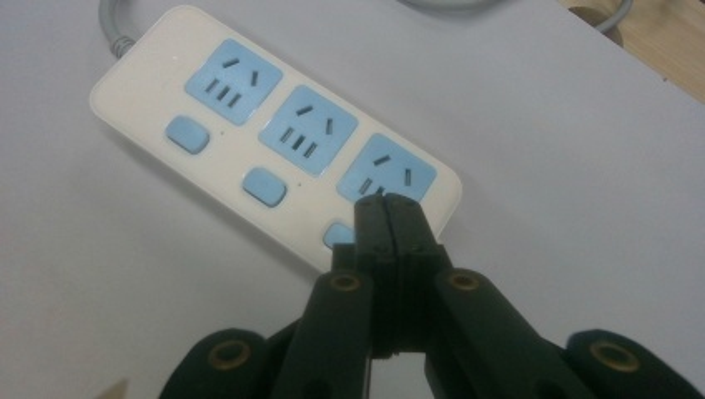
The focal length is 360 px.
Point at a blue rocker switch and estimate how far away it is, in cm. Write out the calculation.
Pixel: (265, 187)
Opposite edges: (248, 175), (282, 199)
Size in pixels = √((282 − 248)² + (199 − 175)²) = 42 px
Physical size ≈ 1.8 cm
Depth = focal length × physical size ÷ size in pixels = 360 × 1.8 ÷ 42 = 15.4 cm
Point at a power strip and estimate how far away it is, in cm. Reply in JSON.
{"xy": [275, 140], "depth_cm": 16.1}
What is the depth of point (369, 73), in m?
0.205
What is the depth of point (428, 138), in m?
0.198
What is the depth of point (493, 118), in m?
0.204
